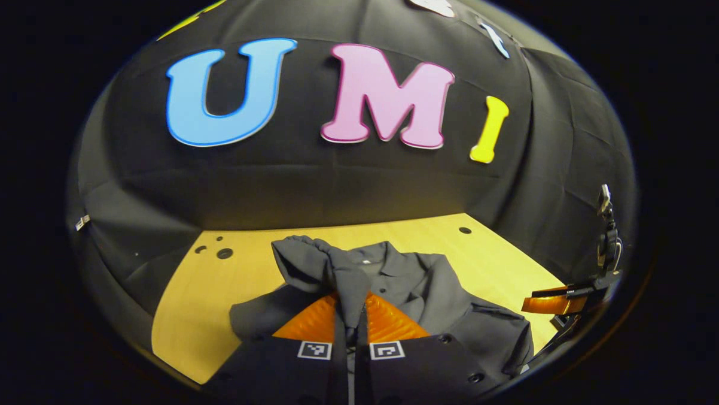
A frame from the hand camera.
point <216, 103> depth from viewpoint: 28.7 centimetres.
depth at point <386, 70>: 36.4 centimetres.
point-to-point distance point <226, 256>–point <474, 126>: 89.9 centimetres.
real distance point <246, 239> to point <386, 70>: 68.1 centimetres.
